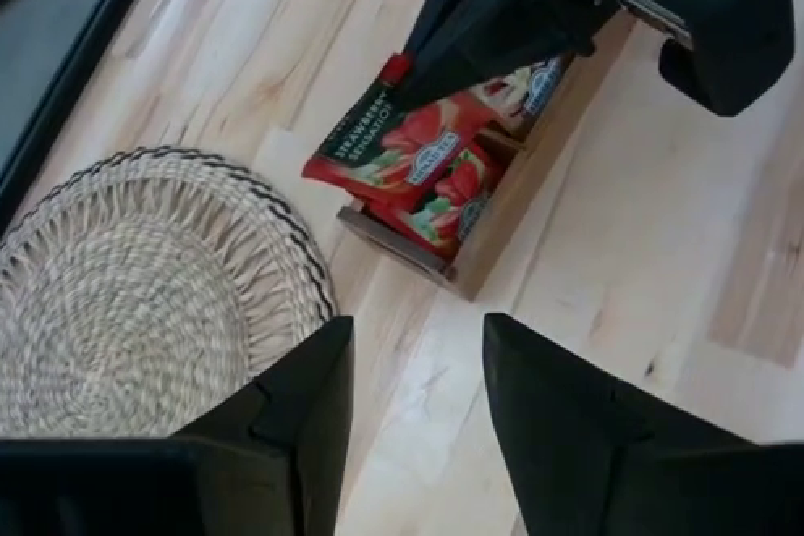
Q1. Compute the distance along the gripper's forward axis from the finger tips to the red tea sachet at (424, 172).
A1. roughly 6.5 inches

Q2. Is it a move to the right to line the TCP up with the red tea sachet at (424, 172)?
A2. yep

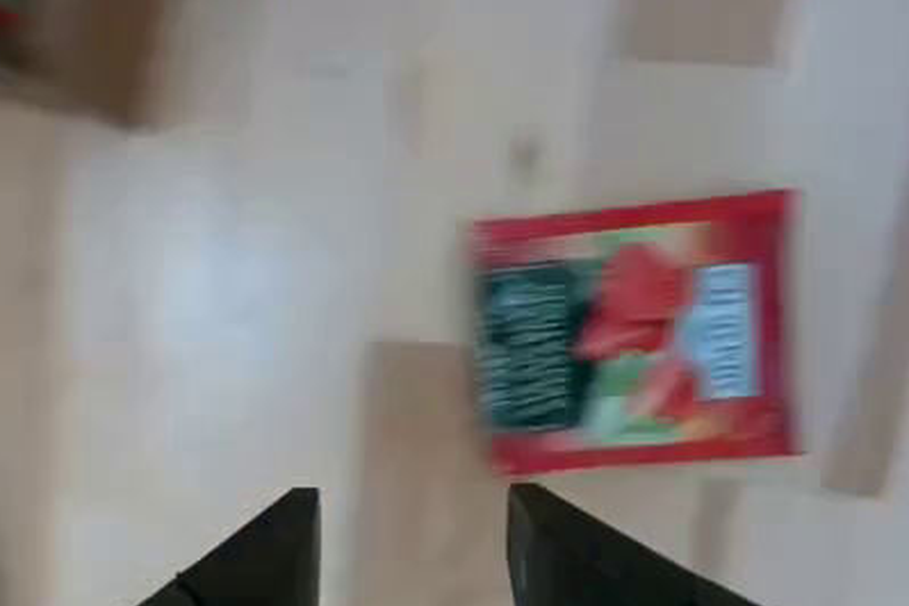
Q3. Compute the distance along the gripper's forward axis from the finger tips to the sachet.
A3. roughly 2.9 inches

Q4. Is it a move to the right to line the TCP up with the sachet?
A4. yep

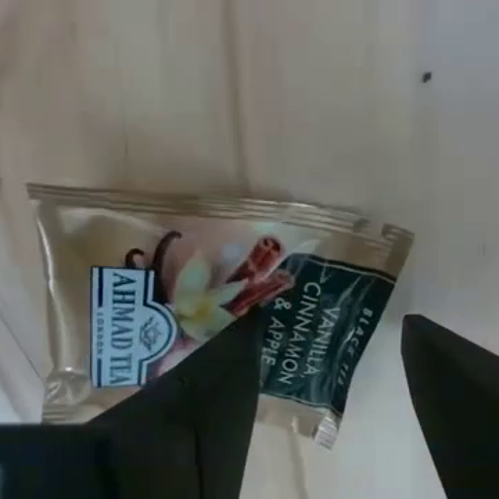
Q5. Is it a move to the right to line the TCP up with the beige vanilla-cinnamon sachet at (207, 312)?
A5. nope

